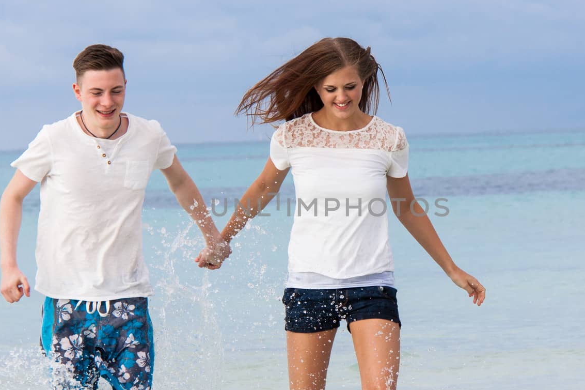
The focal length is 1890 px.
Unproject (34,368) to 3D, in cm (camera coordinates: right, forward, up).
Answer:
(-107, 787, -72)

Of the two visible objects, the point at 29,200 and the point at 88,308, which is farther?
the point at 29,200

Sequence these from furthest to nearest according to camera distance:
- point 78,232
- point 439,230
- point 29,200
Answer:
1. point 29,200
2. point 439,230
3. point 78,232

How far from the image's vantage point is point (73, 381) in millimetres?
7048

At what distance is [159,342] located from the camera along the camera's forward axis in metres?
8.35

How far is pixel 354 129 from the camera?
733 cm

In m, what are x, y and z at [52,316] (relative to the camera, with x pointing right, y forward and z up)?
(-0.88, 6.98, -0.45)

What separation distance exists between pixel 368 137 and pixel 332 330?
2.47 ft

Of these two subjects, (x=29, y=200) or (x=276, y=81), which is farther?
(x=29, y=200)

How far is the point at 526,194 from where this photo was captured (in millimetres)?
42502

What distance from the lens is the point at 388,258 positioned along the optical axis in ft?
23.4

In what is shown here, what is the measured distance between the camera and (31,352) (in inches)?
528

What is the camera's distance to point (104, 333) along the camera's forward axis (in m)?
6.91

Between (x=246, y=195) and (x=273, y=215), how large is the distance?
2318 cm

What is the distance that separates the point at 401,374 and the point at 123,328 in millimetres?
4475

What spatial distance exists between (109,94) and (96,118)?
0.39 ft

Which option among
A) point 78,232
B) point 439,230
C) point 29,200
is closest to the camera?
point 78,232

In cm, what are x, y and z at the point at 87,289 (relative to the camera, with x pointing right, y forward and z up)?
(-74, 685, -34)

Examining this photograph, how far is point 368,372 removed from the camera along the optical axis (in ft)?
22.7

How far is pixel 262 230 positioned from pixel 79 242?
2294 mm

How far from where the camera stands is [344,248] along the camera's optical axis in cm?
702

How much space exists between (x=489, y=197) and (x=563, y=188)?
4.51 meters

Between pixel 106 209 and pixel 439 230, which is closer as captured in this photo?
pixel 106 209
